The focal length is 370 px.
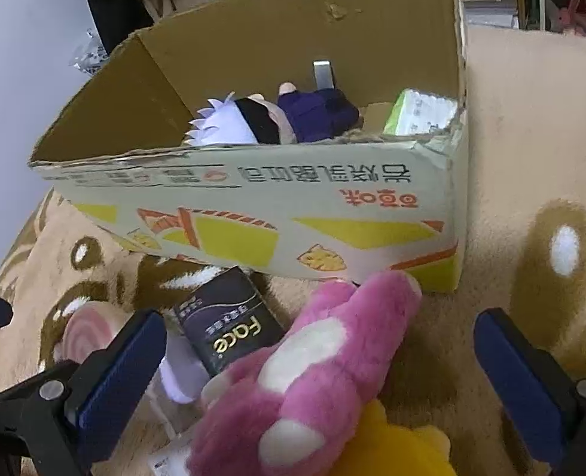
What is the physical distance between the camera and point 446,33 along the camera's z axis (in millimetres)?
179

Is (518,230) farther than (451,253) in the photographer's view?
Yes

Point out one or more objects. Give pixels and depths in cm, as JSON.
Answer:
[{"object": "pink plush", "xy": [304, 383], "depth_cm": 11.8}, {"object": "doll", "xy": [262, 116], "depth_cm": 22.2}, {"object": "green pack", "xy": [418, 113], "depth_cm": 13.2}]

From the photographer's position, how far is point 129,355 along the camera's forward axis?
90 mm

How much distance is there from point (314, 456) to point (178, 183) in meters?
0.111

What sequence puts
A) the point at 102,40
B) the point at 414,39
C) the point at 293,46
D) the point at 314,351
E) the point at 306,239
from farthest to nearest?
1. the point at 102,40
2. the point at 293,46
3. the point at 414,39
4. the point at 306,239
5. the point at 314,351

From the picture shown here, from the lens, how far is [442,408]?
0.147 meters

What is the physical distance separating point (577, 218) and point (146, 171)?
0.706 ft

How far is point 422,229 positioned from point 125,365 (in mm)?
104

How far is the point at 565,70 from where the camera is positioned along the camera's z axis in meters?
0.206

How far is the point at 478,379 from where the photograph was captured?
5.76 inches

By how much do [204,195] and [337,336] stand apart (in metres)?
0.076

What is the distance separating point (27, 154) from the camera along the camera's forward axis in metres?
0.962

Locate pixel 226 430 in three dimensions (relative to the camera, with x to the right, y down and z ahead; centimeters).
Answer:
(-2.2, 6.3, 10.8)

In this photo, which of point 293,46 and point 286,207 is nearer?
point 286,207

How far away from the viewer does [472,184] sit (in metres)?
0.196

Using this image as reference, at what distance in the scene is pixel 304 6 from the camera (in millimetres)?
197

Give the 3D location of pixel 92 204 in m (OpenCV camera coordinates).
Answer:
(-0.124, -0.018, 0.203)
